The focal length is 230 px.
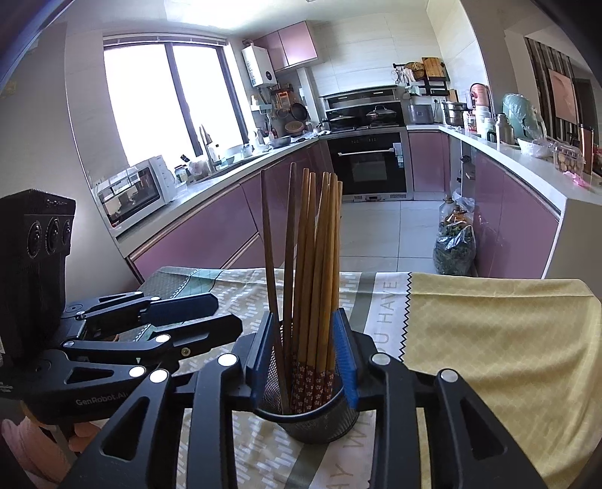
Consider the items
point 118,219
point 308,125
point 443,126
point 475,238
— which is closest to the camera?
point 118,219

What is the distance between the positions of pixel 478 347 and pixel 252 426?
0.260 metres

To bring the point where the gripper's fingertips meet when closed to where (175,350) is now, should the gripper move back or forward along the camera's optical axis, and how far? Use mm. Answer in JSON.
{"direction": "back", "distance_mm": 33}

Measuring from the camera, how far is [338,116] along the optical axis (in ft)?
7.197

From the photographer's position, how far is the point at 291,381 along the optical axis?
17.1 cm

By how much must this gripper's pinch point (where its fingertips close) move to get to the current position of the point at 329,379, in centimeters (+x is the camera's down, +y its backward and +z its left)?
(5.5, -3.0, -2.0)

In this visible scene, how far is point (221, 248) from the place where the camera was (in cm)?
107.2

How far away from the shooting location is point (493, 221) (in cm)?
75.5

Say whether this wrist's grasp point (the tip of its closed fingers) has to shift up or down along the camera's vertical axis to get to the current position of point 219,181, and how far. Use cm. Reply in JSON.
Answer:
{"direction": "up", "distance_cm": 42.5}

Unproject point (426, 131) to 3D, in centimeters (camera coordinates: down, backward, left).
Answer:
(-120.2, -169.0, -115.6)

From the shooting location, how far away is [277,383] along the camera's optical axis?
171 mm

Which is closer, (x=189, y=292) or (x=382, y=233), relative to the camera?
(x=189, y=292)

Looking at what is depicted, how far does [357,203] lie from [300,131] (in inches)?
43.60

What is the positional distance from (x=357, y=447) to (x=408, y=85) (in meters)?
2.885

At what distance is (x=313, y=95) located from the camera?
2284mm

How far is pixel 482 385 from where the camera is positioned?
0.152 meters

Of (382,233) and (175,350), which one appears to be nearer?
(175,350)

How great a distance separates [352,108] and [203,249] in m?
2.187

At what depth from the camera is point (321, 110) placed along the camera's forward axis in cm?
238.8

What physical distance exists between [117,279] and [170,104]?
5.179ft

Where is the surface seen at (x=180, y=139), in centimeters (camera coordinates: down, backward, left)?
(-95.9, -146.2, 96.7)

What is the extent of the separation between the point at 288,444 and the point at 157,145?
181.5 centimetres

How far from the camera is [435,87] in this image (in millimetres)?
1691

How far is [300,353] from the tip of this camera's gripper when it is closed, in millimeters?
49

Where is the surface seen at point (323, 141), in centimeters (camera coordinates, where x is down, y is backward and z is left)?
(-121.5, -214.7, -21.8)

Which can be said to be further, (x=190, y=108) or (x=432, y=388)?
(x=190, y=108)

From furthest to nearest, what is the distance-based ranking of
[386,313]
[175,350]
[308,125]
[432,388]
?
[308,125] > [386,313] > [175,350] > [432,388]
